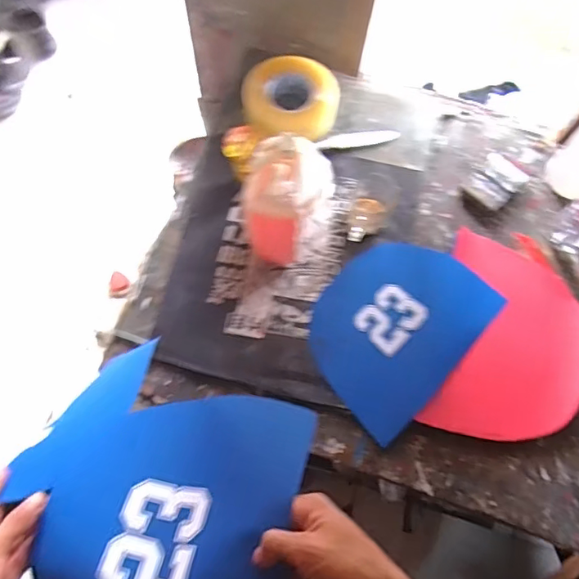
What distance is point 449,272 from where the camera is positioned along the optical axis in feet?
2.77

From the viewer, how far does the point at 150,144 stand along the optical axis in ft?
6.60

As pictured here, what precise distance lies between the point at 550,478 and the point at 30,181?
5.822 ft

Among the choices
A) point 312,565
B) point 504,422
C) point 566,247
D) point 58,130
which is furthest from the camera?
point 58,130

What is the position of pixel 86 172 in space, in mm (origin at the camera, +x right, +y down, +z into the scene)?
(-746, -428, 1931)

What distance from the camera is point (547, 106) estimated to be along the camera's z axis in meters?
1.23

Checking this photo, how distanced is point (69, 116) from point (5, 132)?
8.36 inches

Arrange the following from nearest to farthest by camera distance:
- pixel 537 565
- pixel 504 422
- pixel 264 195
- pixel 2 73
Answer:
pixel 264 195
pixel 504 422
pixel 537 565
pixel 2 73

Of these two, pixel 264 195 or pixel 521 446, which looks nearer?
pixel 264 195

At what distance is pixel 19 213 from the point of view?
5.960ft

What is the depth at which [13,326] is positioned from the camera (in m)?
1.88

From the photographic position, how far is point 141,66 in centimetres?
190.2

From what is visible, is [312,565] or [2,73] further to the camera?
[2,73]

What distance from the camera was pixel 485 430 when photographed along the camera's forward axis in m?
0.76

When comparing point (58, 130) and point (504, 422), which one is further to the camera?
point (58, 130)

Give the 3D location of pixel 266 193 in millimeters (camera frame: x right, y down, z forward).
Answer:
(-29, -120, 660)

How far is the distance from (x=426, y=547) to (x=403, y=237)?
0.84 metres

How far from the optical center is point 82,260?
199.2 cm

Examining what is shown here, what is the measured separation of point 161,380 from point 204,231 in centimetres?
24.0

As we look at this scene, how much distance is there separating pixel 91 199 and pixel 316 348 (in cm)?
147.4

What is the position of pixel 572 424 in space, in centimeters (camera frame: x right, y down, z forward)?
(41.8, 20.0, 77.8)

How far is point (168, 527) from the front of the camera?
472 millimetres

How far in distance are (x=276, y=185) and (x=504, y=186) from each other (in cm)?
44.7
